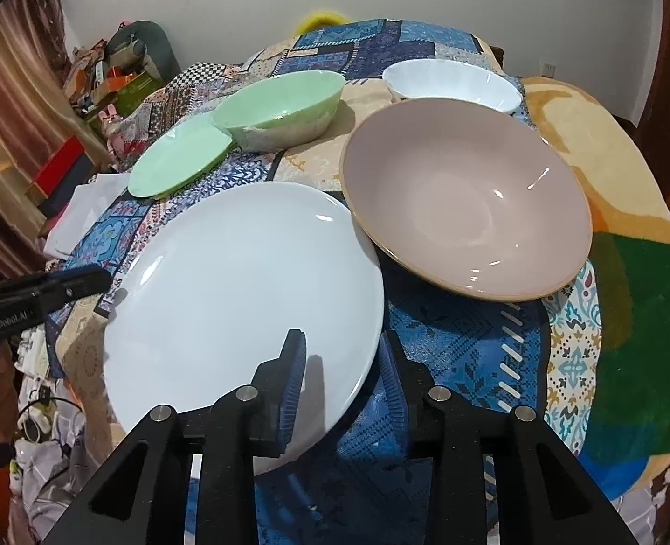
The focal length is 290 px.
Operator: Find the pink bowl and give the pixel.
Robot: [468, 194]
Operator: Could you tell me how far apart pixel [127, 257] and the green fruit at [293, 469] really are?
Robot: The camera can't see the green fruit from here.
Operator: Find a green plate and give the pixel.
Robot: [174, 160]
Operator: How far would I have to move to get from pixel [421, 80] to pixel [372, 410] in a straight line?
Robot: Approx. 12.2 inches
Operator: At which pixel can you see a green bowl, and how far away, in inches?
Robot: [282, 104], 11.3 inches
